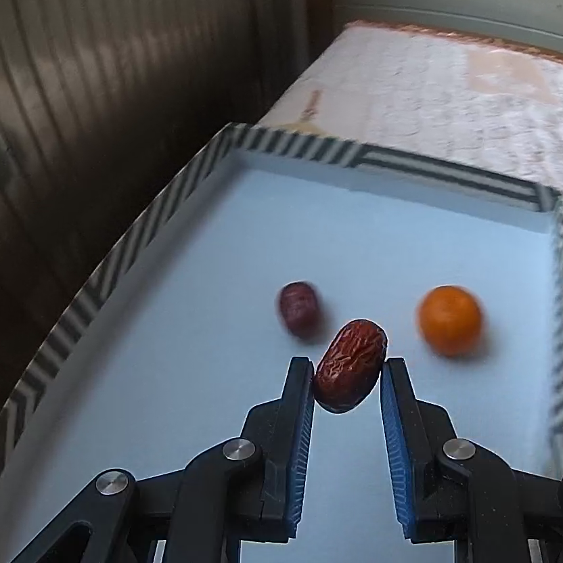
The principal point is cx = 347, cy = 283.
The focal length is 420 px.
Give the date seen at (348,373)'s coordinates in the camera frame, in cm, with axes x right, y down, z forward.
[0.1, 2.7, 11.3]

